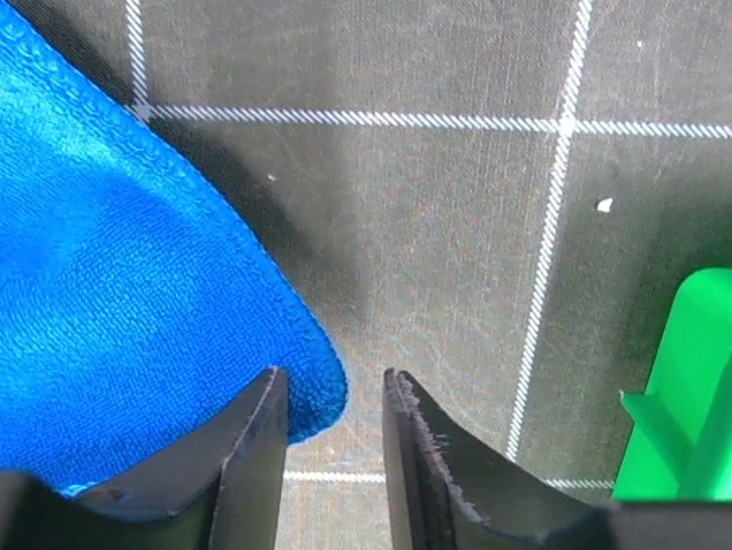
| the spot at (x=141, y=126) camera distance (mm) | 143 |
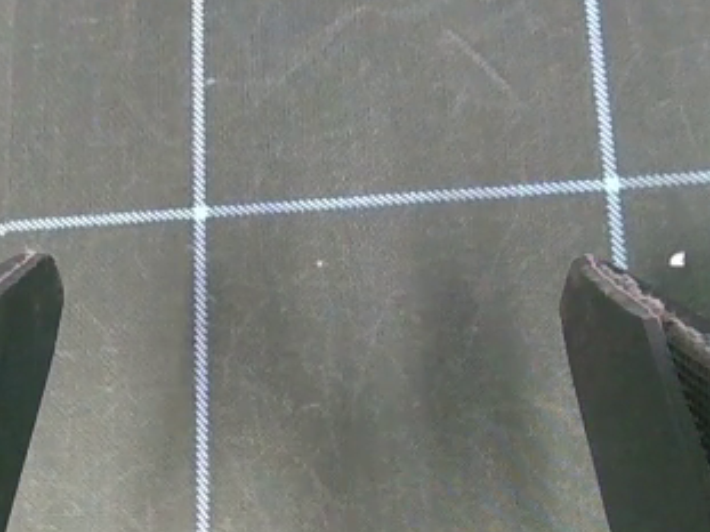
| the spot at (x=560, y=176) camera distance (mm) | 221 |
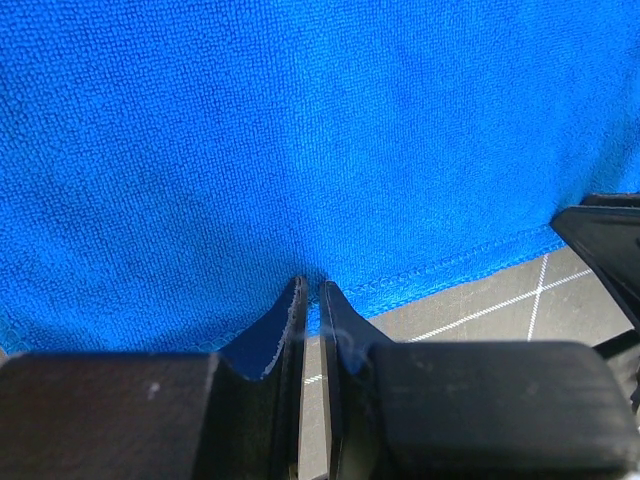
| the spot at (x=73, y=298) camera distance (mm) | 119 |
